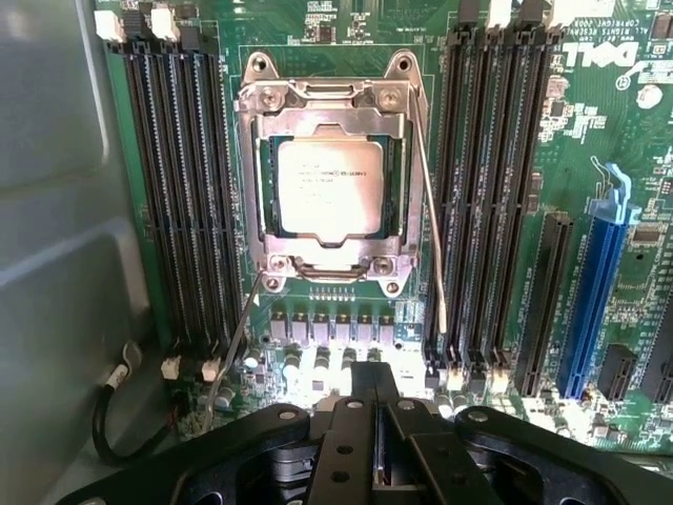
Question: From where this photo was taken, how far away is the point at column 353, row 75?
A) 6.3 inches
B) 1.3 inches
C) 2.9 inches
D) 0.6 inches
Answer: A)

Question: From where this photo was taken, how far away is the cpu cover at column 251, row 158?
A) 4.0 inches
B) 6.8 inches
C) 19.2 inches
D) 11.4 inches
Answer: B)

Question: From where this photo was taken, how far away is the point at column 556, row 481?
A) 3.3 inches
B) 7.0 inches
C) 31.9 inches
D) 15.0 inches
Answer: A)

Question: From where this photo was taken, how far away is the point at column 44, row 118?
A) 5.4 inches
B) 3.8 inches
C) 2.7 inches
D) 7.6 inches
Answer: A)

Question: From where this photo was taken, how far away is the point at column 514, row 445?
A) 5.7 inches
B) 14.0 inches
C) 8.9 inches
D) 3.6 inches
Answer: D)

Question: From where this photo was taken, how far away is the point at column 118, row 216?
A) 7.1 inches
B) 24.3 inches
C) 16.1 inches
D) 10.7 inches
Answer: A)

